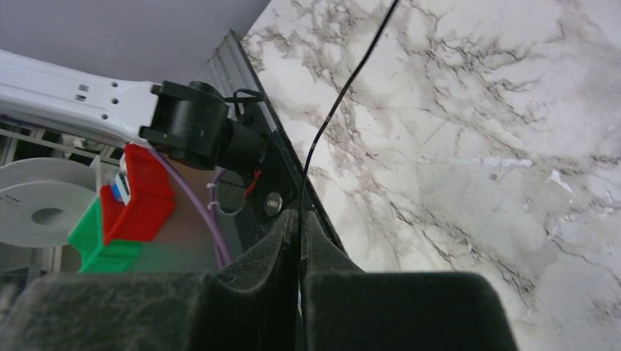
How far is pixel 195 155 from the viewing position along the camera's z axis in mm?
340

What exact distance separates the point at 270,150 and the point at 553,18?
31.3 cm

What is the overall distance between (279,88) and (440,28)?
22.7 centimetres

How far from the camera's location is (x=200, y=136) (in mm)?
332

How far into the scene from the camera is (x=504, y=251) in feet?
0.752

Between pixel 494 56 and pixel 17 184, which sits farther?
pixel 17 184

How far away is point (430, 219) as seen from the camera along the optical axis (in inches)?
10.65

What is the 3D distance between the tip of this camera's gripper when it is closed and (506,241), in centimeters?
17.0

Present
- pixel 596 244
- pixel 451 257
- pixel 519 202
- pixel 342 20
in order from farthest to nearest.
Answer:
pixel 342 20 > pixel 451 257 > pixel 519 202 > pixel 596 244

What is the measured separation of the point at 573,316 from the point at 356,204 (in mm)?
184

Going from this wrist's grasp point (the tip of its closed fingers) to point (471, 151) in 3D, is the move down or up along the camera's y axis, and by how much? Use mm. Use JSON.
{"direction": "up", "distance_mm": 40}

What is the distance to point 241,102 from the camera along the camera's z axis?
48.8 centimetres

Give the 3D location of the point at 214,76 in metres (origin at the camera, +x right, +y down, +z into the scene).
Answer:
(-0.183, -0.190, 0.594)

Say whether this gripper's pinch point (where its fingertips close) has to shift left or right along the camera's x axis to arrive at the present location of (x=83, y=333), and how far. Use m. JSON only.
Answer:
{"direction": "left", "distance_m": 0.017}

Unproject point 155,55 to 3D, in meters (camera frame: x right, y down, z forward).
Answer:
(-0.286, -0.222, 0.575)

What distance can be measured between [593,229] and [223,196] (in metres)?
0.415

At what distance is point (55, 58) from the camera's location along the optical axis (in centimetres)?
51.8

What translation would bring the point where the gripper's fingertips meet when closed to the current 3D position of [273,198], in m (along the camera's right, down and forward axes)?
(-0.043, 0.007, 0.245)

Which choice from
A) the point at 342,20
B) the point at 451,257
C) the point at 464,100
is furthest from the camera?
the point at 342,20

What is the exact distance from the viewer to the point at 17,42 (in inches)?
19.04

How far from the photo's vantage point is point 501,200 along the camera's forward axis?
23.8cm

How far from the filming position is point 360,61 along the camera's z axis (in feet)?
1.200

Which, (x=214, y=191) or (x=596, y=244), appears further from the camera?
(x=214, y=191)

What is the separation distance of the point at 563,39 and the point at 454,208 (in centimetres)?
15.1

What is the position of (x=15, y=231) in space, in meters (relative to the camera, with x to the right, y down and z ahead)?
(-0.574, 0.105, 0.608)

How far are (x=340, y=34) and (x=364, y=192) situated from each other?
21.1cm

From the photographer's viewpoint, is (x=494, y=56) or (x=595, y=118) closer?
(x=595, y=118)
